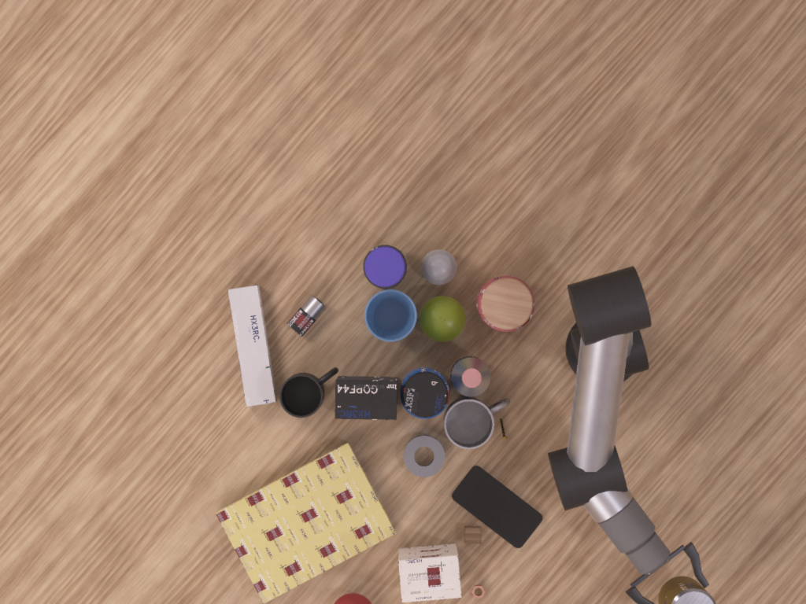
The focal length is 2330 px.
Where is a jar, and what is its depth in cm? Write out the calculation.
Position in the image: (385, 267)
Endpoints: (384, 244), (384, 288)
Span in the image = 288 - 244 = 44 px
True span ≈ 6.7 cm
Distance = focal length · true span / span in the image = 2330 · 6.7 / 44 = 354.8 cm
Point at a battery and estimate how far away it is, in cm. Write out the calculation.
Position in the image: (306, 315)
Endpoints: (294, 329), (319, 301)
Span in the image = √((319 - 294)² + (329 - 301)²) = 38 px
True span ≈ 6.0 cm
Distance = focal length · true span / span in the image = 2330 · 6.0 / 38 = 367.9 cm
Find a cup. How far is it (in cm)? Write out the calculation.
Position in the image: (390, 315)
Endpoints: (364, 315), (415, 315)
Span in the image = 415 - 364 = 51 px
True span ≈ 8.1 cm
Distance = focal length · true span / span in the image = 2330 · 8.1 / 51 = 370.1 cm
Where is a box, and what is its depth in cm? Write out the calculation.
Position in the image: (429, 572)
Endpoints: (400, 575), (459, 570)
Span in the image = √((459 - 400)² + (575 - 570)²) = 59 px
True span ≈ 9.1 cm
Distance = focal length · true span / span in the image = 2330 · 9.1 / 59 = 359.4 cm
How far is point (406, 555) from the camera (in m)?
3.633
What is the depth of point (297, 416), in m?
3.660
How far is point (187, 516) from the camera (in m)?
3.748
